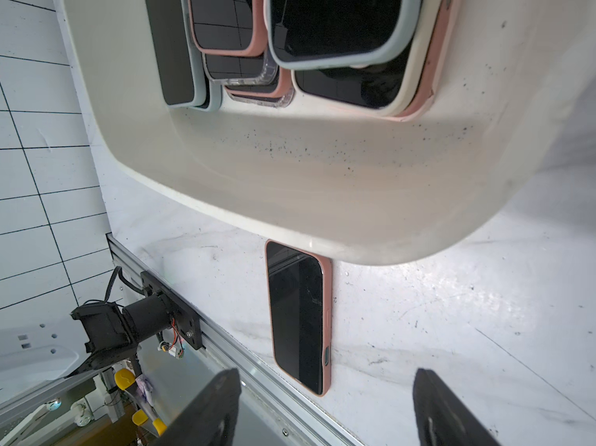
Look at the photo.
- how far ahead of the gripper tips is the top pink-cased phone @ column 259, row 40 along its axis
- Around 5.3 in
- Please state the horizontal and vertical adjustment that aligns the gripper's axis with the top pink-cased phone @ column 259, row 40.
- Left by 1.7 in, then up by 4.6 in
